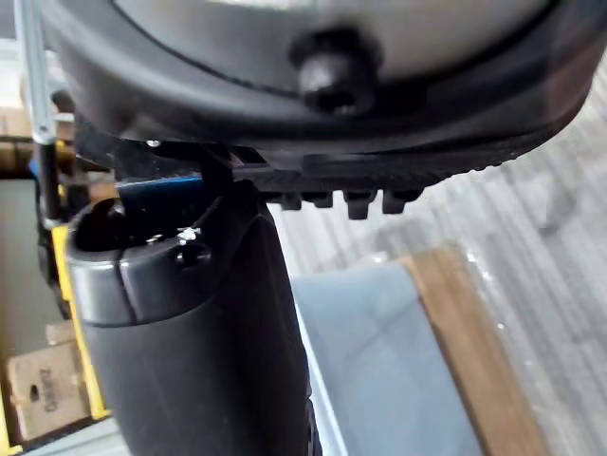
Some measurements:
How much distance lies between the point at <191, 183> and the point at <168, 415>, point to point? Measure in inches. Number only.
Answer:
2
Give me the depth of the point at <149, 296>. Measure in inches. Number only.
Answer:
2
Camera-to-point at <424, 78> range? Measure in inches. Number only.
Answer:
2
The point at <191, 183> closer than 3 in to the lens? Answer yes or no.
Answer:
Yes
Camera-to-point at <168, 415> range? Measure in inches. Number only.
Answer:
2
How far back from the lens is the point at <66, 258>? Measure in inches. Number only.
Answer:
2
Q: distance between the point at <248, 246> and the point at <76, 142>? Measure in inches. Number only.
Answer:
2
